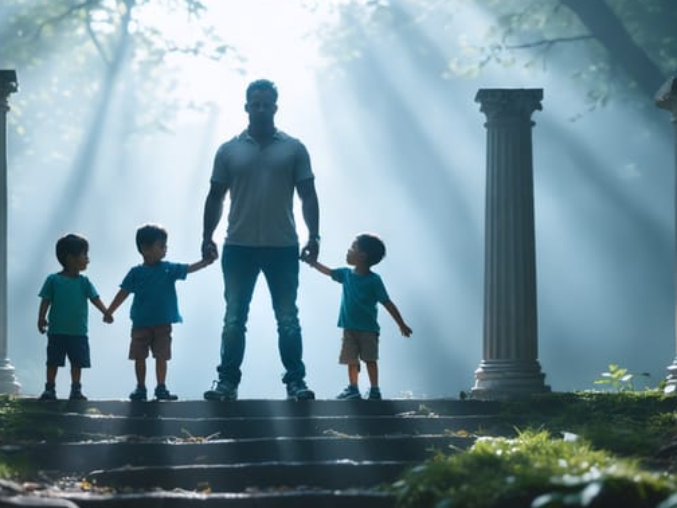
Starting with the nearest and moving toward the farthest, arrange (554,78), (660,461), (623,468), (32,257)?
(623,468) < (660,461) < (554,78) < (32,257)

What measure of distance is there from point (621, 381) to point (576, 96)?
21.2 meters

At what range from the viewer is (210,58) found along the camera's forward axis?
102ft

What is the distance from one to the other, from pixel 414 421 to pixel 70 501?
3.39m

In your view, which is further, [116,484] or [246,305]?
[246,305]

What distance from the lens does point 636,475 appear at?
633 centimetres

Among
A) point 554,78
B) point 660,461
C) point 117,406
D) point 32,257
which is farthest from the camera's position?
point 32,257

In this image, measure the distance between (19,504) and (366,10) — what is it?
32.7m

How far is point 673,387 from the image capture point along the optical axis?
11.5m

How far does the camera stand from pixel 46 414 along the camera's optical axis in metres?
9.27

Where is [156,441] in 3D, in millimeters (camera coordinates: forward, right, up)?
(8686, -1287, -1326)

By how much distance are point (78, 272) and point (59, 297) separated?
349 mm

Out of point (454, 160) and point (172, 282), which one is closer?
point (172, 282)

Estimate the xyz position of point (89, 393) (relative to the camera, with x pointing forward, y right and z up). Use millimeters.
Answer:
(41182, -8384, -4684)

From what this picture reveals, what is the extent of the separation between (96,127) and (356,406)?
1082 inches

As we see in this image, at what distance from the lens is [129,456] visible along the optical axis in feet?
27.1

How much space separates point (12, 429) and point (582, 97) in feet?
83.3

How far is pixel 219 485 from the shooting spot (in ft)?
25.3

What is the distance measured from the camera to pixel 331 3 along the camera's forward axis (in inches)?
1216

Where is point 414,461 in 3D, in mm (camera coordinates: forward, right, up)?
(8105, 492, -1353)

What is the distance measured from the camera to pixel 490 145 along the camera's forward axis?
11.9 metres

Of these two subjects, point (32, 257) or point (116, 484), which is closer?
point (116, 484)

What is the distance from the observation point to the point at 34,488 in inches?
289
